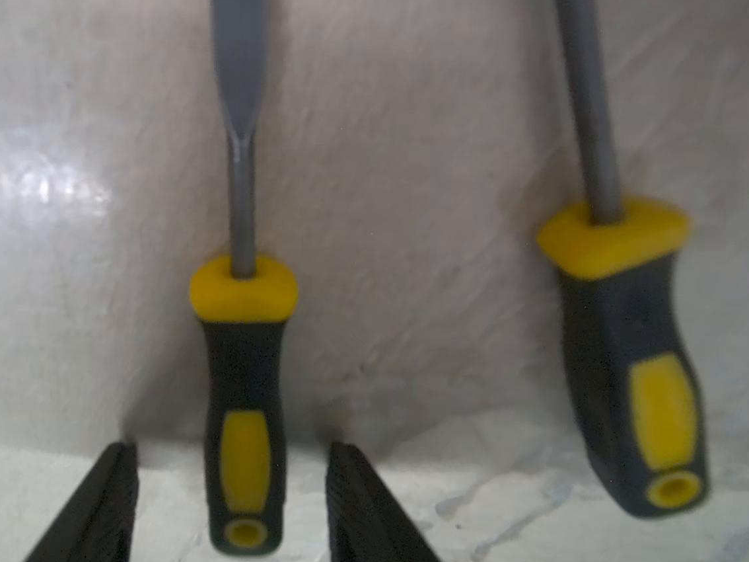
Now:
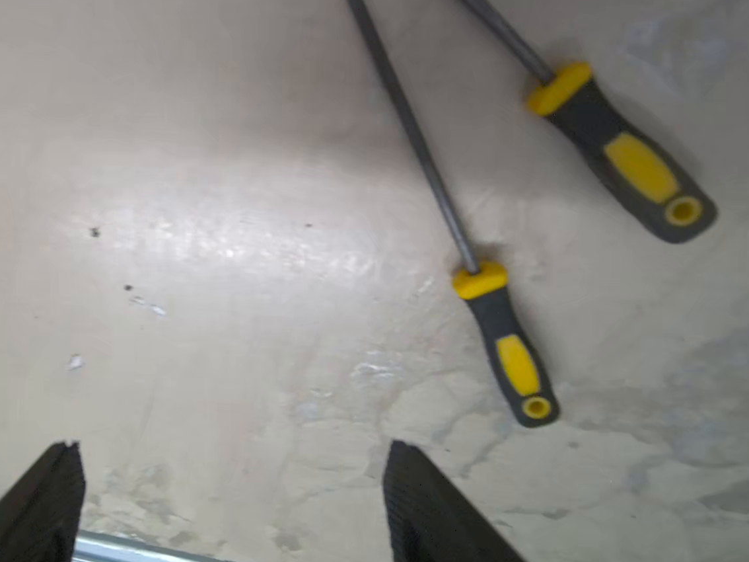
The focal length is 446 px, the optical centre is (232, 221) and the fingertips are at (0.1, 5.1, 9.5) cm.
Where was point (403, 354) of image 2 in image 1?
[410, 381]
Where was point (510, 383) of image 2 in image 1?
[640, 447]
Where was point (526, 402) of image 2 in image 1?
[657, 482]
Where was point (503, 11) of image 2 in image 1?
out of view
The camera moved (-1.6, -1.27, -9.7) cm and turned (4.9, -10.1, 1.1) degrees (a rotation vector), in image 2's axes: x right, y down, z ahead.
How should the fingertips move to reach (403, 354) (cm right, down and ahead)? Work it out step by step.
Same point in image 1: (410, 381)
Lens distortion: small
With the camera's turn undone = (410, 381) rotated by (-4.9, 10.1, -1.1) degrees = (522, 439)
Shift in x = 522 - 403 = 119 px
Pixels from centre = 522 - 232 = 290 px
Depth = (focal length * move right - pixels from centre * move ahead) / shift = (446 * (-1.6) - 290 * (-9.7)) / 119 = (-713.6 - (-2813)) / 119 = 2099.4 / 119 = 17.6 cm
Right of the camera ~ 6.7 cm
Down from the camera ~ 4.9 cm
From the fingertips = (right, down, depth) - fingertips = (6.7, 4.9, 17.6) - (0.1, 5.1, 9.5) = (6.6, -0.2, 8.1) cm
Between the fingers? no
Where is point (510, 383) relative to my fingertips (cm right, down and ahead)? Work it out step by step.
Same point in image 1: (640, 447)
Lens distortion: small
With the camera's turn undone = (640, 447) rotated by (-4.9, 10.1, -1.1) degrees = (853, 544)
Shift in x = 853 - 510 = 343 px
Pixels from centre = 853 - 232 = 621 px
Depth = (focal length * move right - pixels from centre * move ahead) / shift = (446 * (-1.6) - 621 * (-9.7)) / 343 = (-713.6 - (-6023.7)) / 343 = 5310.1 / 343 = 15.5 cm
Right of the camera ~ 9.7 cm
Down from the camera ~ 5.2 cm
From the fingertips = (right, down, depth) - fingertips = (9.7, 5.2, 15.5) - (0.1, 5.1, 9.5) = (9.6, 0.1, 6.0) cm
Between the fingers? no
